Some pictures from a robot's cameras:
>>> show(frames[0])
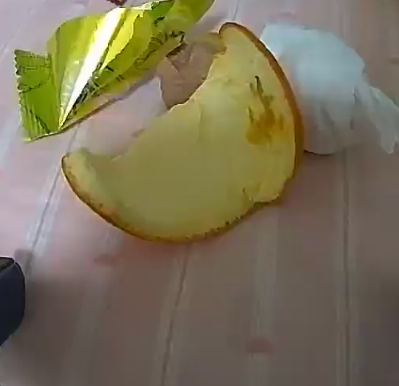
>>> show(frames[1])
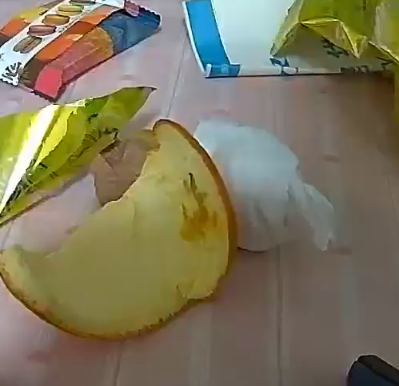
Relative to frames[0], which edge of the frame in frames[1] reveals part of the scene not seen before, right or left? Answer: right
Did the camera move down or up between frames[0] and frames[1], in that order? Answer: up
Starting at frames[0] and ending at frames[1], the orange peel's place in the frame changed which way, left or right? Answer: left
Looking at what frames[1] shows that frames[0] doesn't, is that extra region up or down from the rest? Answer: up
